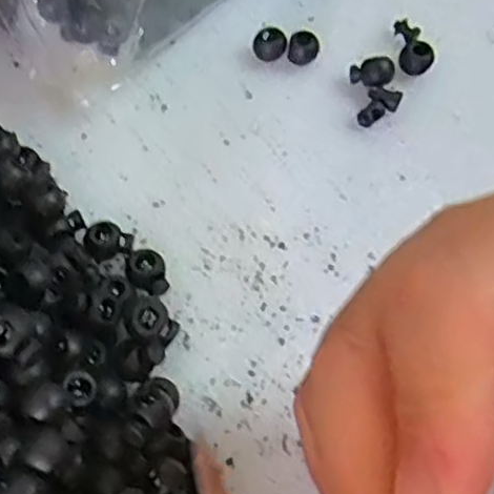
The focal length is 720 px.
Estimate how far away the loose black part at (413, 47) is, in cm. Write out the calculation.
Edge pixels: (405, 18), (414, 76)
Actual size ≈ 2.7 cm
Size in pixels = √((414 - 405)² + (76 - 18)²) = 59 px
Distance = focal length × actual size / size in pixels = 720 × 2.7 / 59 = 32.9 cm
